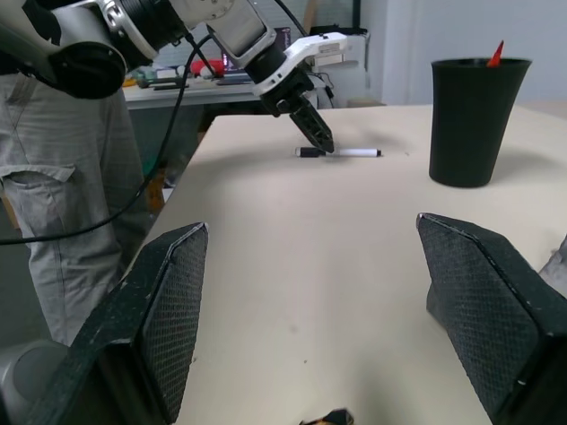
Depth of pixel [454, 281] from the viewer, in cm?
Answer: 8.2 centimetres
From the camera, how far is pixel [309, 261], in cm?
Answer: 25.2 centimetres
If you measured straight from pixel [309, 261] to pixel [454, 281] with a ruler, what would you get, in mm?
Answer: 172 millimetres
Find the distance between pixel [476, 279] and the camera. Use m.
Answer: 0.073 metres
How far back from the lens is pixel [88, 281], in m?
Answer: 0.800 metres
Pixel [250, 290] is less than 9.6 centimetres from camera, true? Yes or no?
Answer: no
